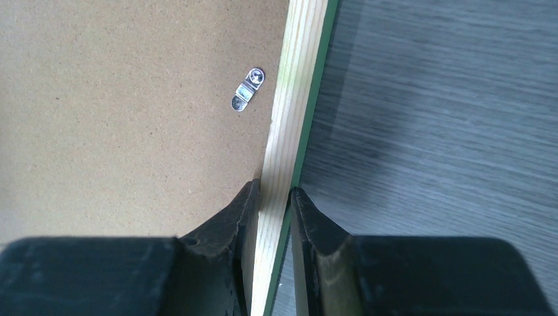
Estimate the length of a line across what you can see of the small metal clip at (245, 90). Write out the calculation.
True span: about 2.5 cm
Endpoints: (233, 108), (261, 69)
Span in pixels = sqrt((261 - 233)^2 + (108 - 69)^2) = 48 px
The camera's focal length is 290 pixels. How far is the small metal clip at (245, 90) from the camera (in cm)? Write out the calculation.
Depth = focal length * true span / span in pixels = 290 * 2.5 / 48 = 15.1 cm
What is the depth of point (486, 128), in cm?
11.8
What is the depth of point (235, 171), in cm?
16.3
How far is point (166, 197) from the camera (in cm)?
18.4
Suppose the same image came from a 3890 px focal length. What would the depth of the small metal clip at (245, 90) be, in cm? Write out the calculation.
Depth = focal length * true span / span in pixels = 3890 * 2.5 / 48 = 202.6 cm
